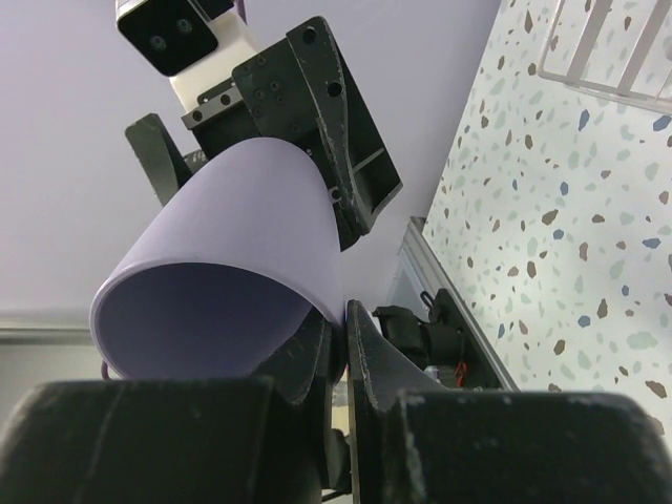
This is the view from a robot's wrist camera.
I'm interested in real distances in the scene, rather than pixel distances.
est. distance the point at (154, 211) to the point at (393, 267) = 49.0 centimetres
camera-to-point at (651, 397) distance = 35.0 centimetres
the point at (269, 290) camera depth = 17.6 centimetres
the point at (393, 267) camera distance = 91.1 centimetres
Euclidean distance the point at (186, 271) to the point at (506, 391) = 15.0 centimetres
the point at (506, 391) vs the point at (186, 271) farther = the point at (186, 271)
